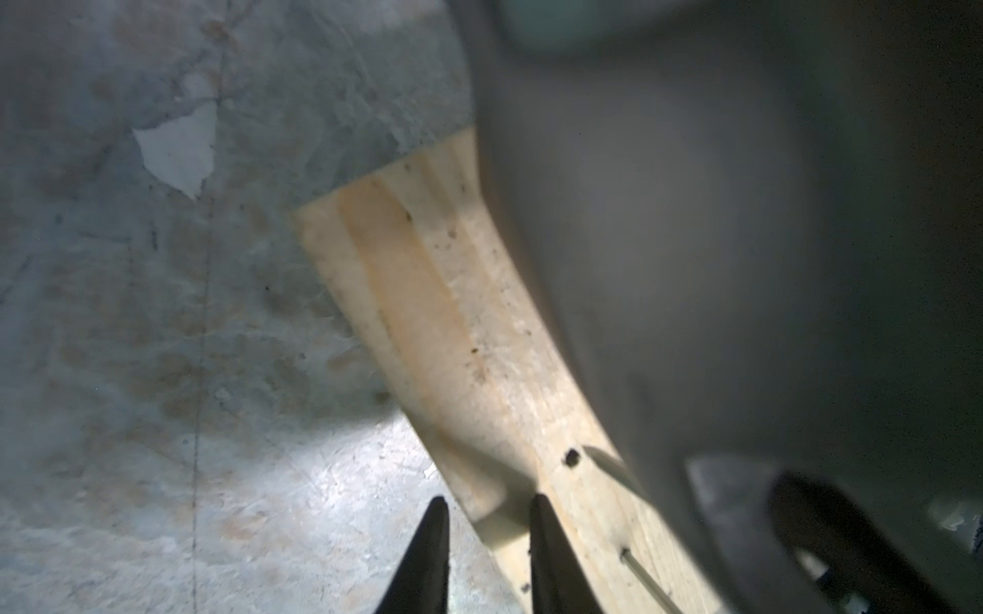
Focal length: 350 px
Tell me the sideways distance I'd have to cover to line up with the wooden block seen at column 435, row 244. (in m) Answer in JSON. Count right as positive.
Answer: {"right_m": -0.011}
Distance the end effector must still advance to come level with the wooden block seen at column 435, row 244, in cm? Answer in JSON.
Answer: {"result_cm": 1.5}
